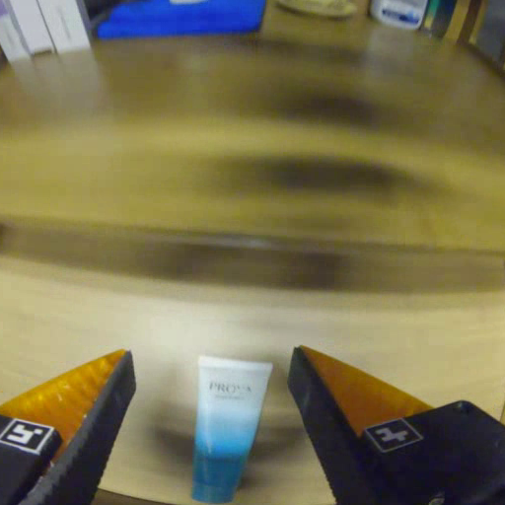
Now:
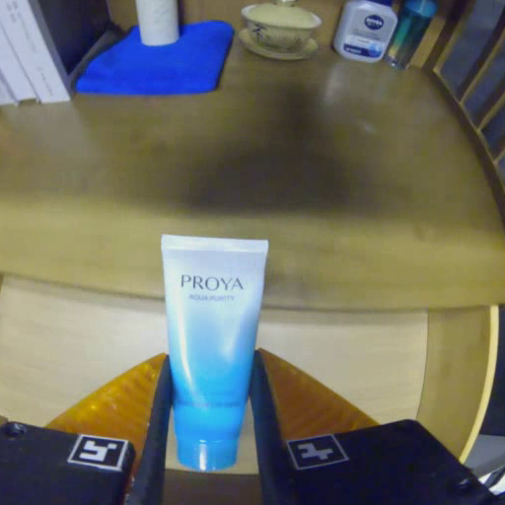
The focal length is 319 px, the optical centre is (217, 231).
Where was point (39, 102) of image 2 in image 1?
[55, 51]
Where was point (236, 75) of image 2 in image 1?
[272, 32]
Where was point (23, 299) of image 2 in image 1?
[12, 284]
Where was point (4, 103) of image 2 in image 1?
[15, 56]
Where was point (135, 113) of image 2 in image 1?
[167, 50]
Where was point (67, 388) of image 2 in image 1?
hidden
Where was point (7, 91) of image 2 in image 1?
[20, 40]
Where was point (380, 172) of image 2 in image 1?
[454, 111]
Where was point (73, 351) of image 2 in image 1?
[68, 352]
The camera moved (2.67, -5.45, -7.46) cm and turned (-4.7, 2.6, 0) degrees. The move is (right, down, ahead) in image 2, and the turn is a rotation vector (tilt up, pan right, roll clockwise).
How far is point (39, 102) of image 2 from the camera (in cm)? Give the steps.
Same point in image 1: (55, 51)
Lens distortion: too large to triangulate
Depth ≈ 28.0 cm
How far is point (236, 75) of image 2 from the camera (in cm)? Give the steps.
Same point in image 1: (272, 32)
Lens distortion: too large to triangulate
Depth ≈ 29.0 cm
